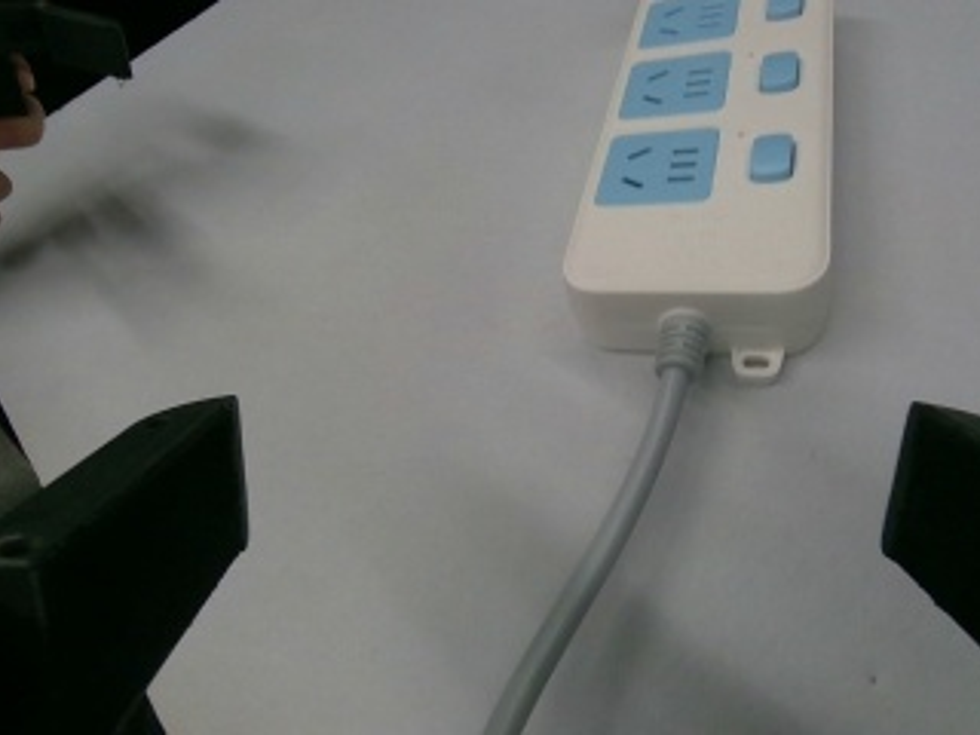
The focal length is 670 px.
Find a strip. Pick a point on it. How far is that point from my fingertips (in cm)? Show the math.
Where the fingertips would meet: pixel (547, 406), depth: about 11.2 cm
Strip: pixel (699, 169), depth: about 19.6 cm
Ahead = object depth - fingertip depth = 19.6 - 11.2 = 8.4 cm
Right of the fingertips: about 5.2 cm
Down from the fingertips: about -6.5 cm
Total distance = sqrt(ahead^2 + right^2 + down^2) = sqrt(8.4^2 + 5.2^2 + (-6.5)^2) = 11.8 cm
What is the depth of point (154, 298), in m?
0.31
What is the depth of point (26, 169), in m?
0.46
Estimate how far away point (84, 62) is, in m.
0.31
